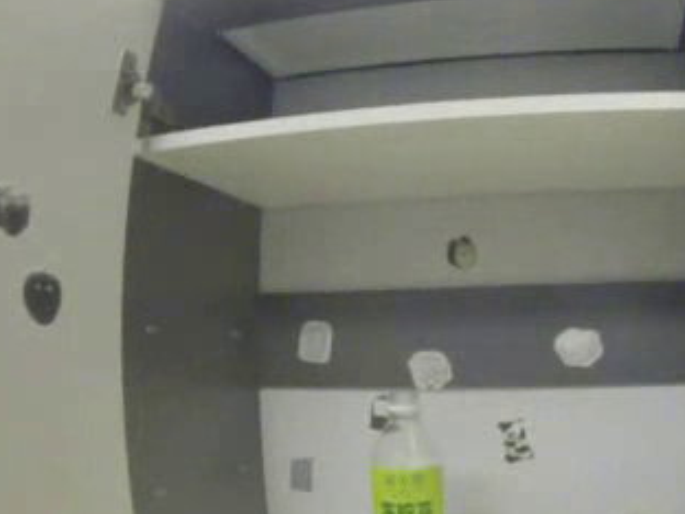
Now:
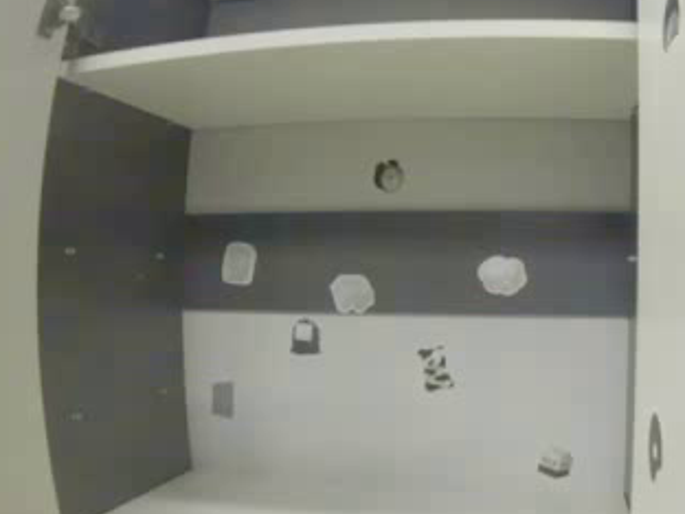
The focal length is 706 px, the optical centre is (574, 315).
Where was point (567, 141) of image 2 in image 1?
[637, 212]
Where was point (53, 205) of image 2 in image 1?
[135, 283]
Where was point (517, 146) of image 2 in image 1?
[587, 216]
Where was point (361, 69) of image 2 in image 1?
[436, 145]
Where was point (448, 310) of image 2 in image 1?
[526, 383]
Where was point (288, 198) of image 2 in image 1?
[362, 276]
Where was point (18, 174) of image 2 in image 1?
[100, 252]
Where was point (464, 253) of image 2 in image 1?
[540, 326]
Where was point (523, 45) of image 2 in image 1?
[598, 117]
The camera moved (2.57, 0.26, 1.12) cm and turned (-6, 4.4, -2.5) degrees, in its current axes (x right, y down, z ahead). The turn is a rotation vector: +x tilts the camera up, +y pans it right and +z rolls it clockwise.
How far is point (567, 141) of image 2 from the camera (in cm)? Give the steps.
Same point in image 1: (637, 212)
Lens distortion: too large to triangulate
Depth by eye ~ 77.1 cm
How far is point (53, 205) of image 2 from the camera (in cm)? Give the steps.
Same point in image 1: (135, 283)
Lens distortion: too large to triangulate
Depth by eye ~ 47.8 cm
